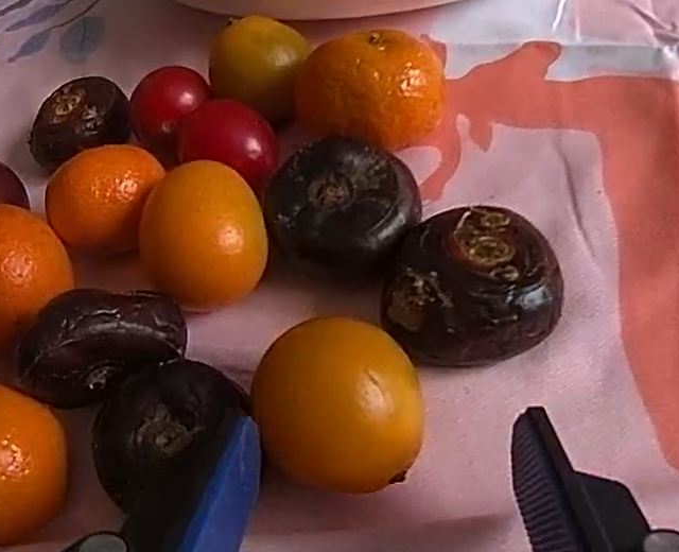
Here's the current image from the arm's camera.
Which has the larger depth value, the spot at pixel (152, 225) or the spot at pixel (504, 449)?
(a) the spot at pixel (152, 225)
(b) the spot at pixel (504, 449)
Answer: a
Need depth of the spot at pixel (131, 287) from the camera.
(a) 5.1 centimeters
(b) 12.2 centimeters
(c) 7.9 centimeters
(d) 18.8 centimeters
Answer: d
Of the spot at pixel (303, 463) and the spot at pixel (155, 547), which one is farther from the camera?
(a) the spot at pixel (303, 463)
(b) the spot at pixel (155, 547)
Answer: a
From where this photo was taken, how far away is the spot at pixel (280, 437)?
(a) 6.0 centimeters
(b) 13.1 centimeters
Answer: b
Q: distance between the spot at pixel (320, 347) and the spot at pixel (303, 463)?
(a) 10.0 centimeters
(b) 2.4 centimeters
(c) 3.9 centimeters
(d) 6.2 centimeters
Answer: b
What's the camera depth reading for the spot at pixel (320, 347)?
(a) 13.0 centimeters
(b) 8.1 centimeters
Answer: a
